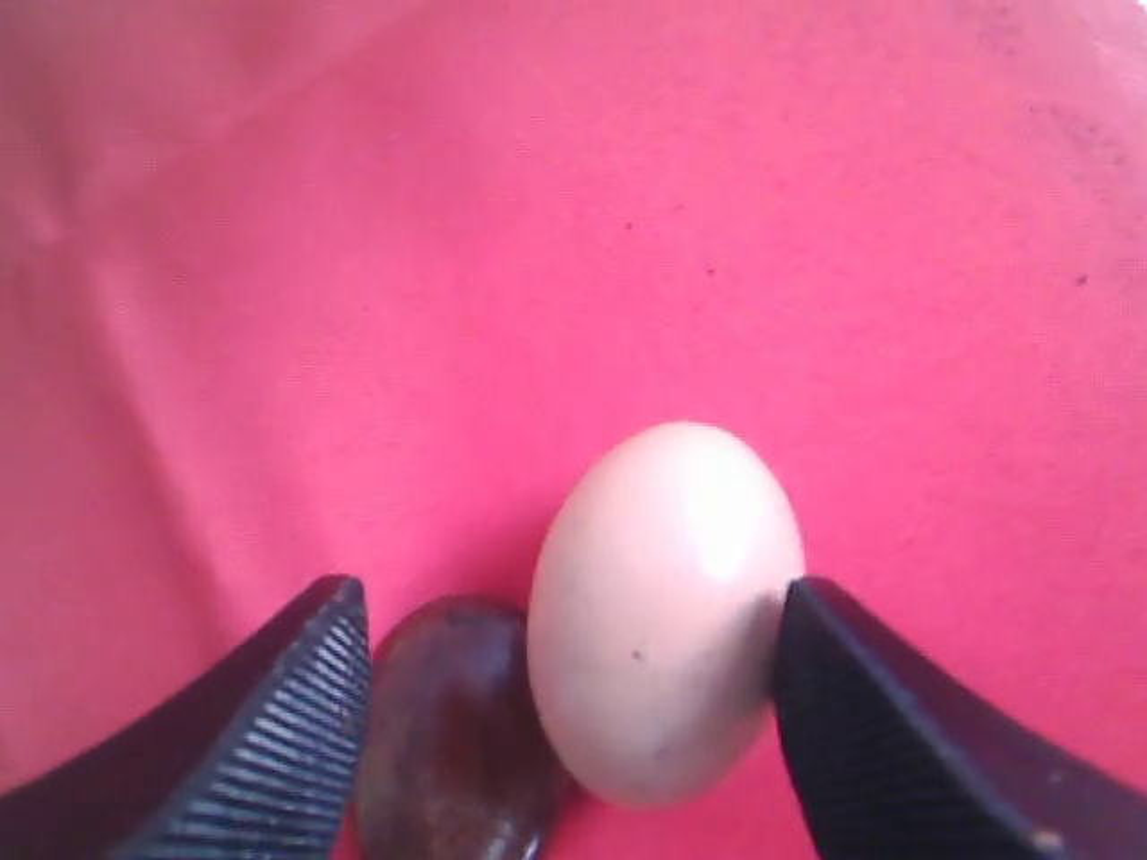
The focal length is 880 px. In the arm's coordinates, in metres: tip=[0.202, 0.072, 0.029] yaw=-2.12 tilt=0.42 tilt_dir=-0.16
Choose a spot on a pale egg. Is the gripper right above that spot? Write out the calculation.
Pale egg: pixel (671, 556)
Where the gripper would land: (581, 642)
Error right in the picture ≈ 0.012 m
Error up in the picture ≈ 0.013 m
Picture right, in the arm's axes = (cos(yaw), sin(yaw)) = (cos(-2.12), sin(-2.12)) = (-0.522, -0.853)
Picture up, in the arm's axes = (-sin(yaw), cos(yaw)) = (0.853, -0.522)
Move = error right × picture right + error up × picture up = 0.012 × (-0.522, -0.853) + 0.013 × (0.853, -0.522) = (0.005, -0.017) m
New position = tip + move = (0.202, 0.072) + (0.005, -0.017) = (0.207, 0.055) m
Length of the move = √(0.005² + (-0.017)²) = 0.018 m
Lined up (within 0.02 m)? 0.018 < 0.02, so yes
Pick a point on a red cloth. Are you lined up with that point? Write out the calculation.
Red cloth: pixel (355, 264)
Where the gripper would land: (581, 642)
Error right in the picture ≈ -0.051 m
Error up in the picture ≈ 0.060 m
Picture right, in the arm's axes = (cos(yaw), sin(yaw)) = (cos(-2.12), sin(-2.12)) = (-0.522, -0.853)
Picture up, in the arm's axes = (-sin(yaw), cos(yaw)) = (0.853, -0.522)
Move = error right × picture right + error up × picture up = -0.051 × (-0.522, -0.853) + 0.060 × (0.853, -0.522) = (0.078, 0.012) m
New position = tip + move = (0.202, 0.072) + (0.078, 0.012) = (0.280, 0.084) m
Length of the move = √(0.078² + 0.012²) = 0.079 m
Lined up (within 0.02 m)? 0.079 ≥ 0.02, so no
